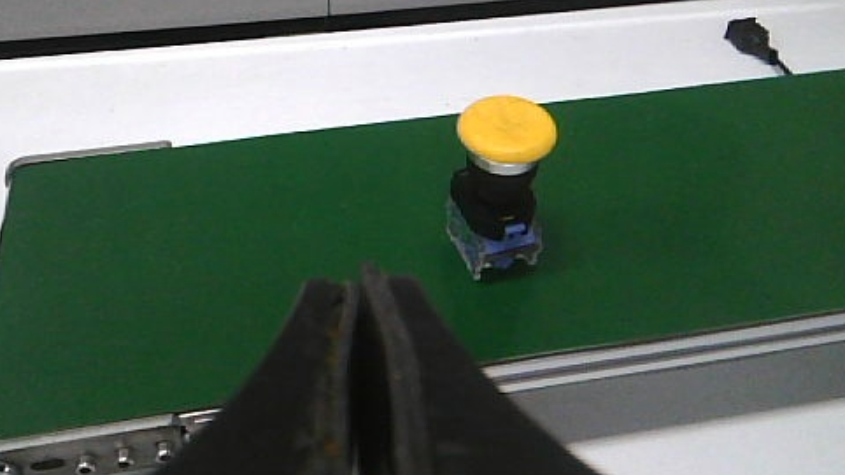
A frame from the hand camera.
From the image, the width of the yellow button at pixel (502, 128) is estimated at 1.4 inches.
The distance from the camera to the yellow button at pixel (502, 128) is 12.9 inches.
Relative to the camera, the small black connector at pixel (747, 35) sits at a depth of 23.6 inches.
